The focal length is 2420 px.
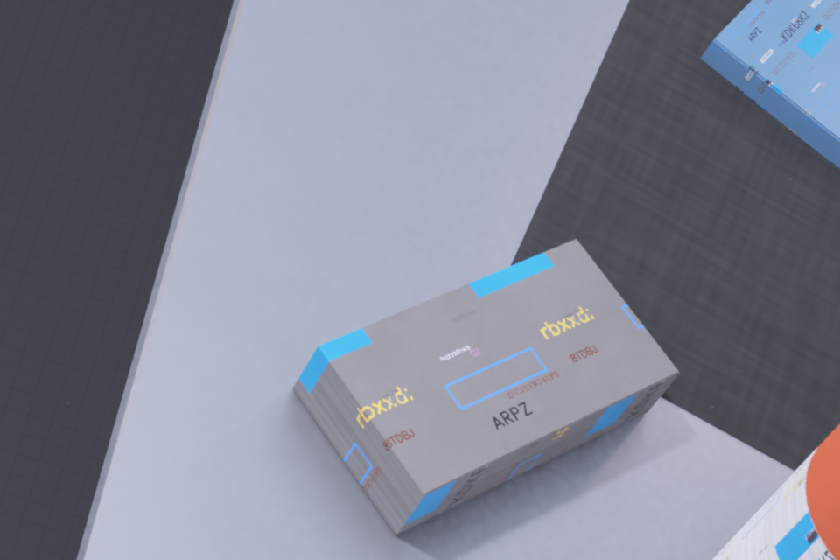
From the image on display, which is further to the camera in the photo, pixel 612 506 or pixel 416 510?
pixel 612 506

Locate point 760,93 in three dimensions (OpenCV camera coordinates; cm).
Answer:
(19.3, -10.6, 136.7)

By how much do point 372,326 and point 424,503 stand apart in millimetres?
89

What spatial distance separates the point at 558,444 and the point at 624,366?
52mm

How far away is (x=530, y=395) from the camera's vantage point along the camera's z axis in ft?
3.715

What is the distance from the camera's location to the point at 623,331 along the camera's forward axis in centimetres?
117.8

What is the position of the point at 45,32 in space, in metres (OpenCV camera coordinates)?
(-0.354, -0.233, 2.281)

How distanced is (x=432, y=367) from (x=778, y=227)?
0.283 meters

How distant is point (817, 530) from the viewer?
989mm

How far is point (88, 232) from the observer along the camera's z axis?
2.161 metres

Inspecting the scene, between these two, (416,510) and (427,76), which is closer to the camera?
(416,510)

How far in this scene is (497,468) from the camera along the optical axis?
1.115 meters

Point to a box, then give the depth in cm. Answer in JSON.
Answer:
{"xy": [483, 383], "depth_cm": 112.6}

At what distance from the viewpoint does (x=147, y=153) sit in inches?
88.22

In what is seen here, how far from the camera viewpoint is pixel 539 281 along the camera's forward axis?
117.7cm

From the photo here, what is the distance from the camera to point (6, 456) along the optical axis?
78.46 inches

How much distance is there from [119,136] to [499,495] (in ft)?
3.836

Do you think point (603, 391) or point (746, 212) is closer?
point (603, 391)
